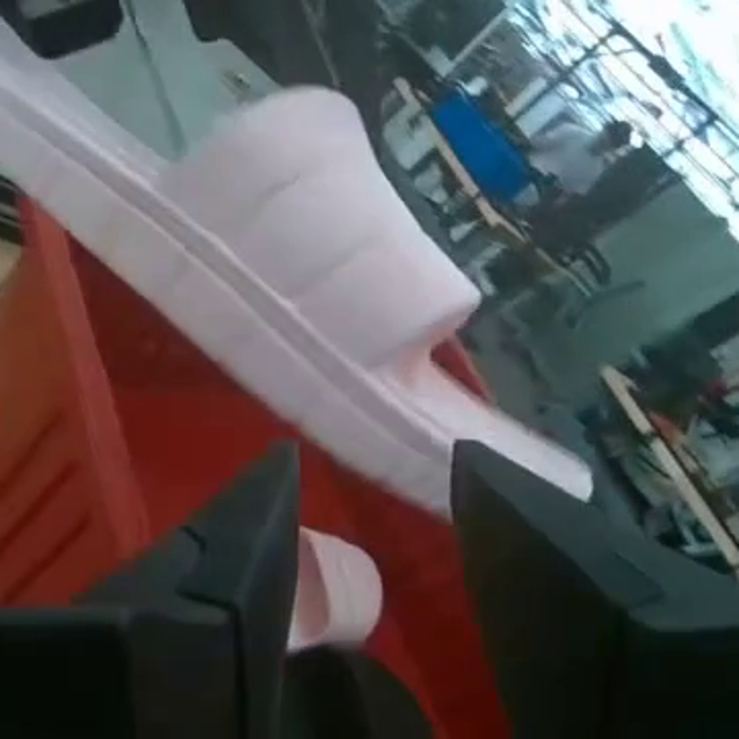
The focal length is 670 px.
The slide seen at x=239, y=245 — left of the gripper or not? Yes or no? yes
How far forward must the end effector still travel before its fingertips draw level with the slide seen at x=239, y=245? The slide seen at x=239, y=245: 0.075 m.
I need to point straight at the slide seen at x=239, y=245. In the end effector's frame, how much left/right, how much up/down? You'd move 0.026 m left and 0.024 m up.
